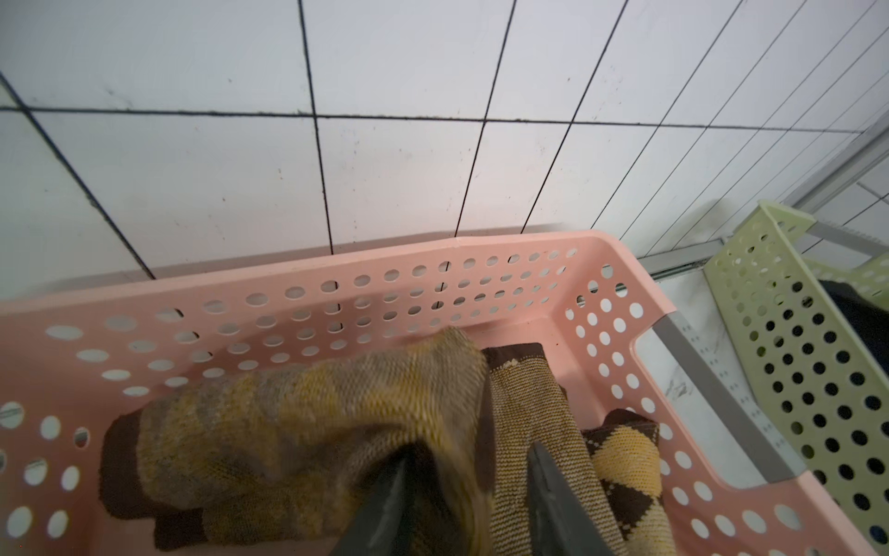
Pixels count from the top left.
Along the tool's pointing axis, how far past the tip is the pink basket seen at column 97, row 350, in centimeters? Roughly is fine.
3 centimetres
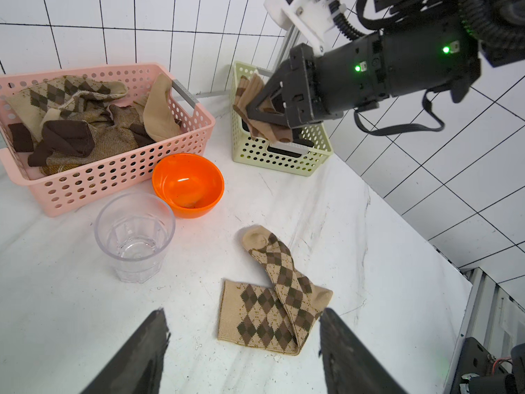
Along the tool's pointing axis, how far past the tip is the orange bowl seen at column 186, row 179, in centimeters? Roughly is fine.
31 centimetres
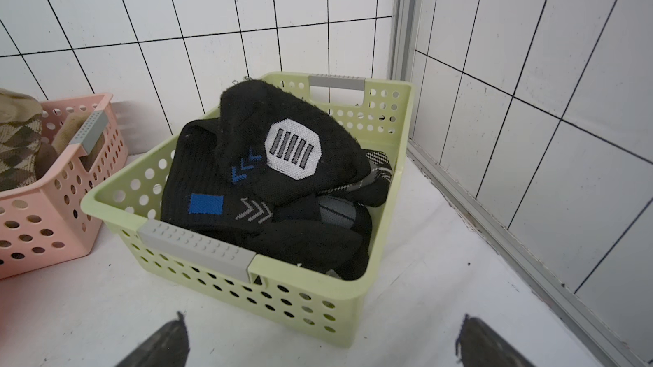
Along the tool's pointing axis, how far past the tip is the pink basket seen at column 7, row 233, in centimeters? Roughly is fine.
11 centimetres
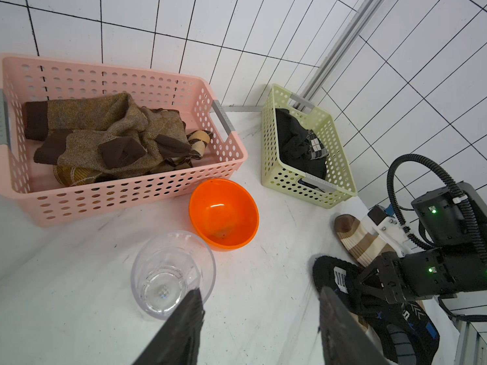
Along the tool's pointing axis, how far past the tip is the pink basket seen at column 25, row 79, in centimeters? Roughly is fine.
27 centimetres
